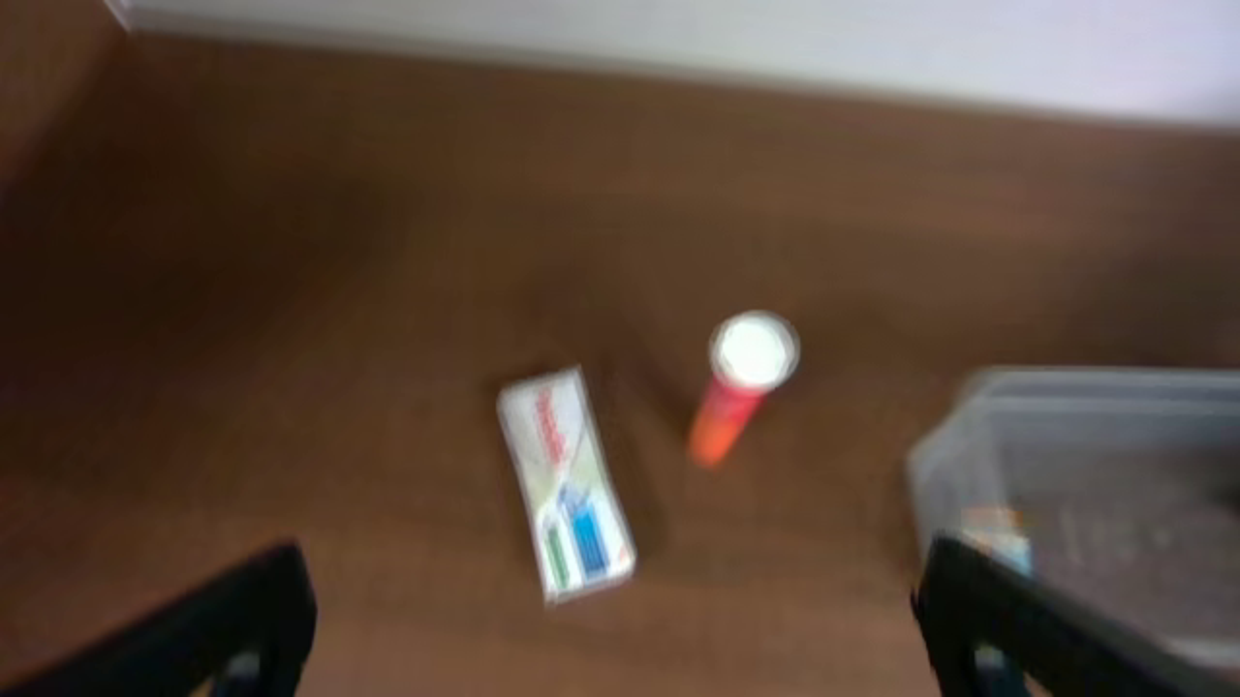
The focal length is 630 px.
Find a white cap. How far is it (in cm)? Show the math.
Location: (756, 351)
Edges: (754, 312), (754, 388)
Apparent span = 388 − 312 = 76 px
Real span ≈ 3.5 cm
Distance from the camera = focal length × real span ÷ apparent span = 630 × 3.5 ÷ 76 = 29.0 cm
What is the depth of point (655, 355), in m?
0.43
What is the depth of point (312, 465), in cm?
39.3
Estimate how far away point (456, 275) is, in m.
0.46
